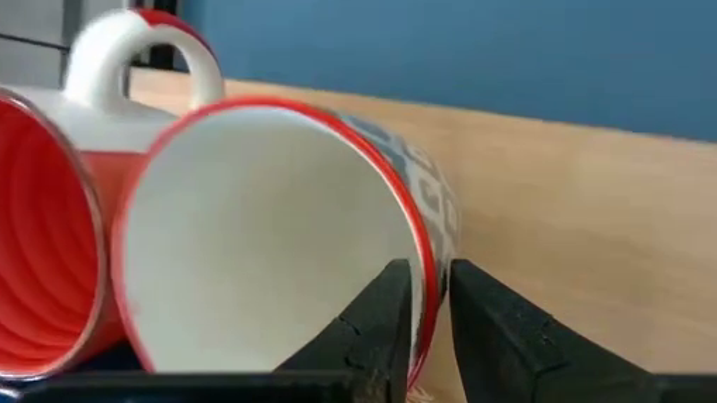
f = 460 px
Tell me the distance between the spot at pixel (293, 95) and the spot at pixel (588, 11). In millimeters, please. Roughly 144 mm in a straight line.
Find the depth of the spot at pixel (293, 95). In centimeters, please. Estimated at 21.6 cm.
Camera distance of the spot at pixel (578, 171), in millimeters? Somewhere near 176 mm.
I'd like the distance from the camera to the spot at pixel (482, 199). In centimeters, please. The depth is 19.2 cm.
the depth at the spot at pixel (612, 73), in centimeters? About 20.7 cm.
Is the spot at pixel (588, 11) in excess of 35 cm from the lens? No
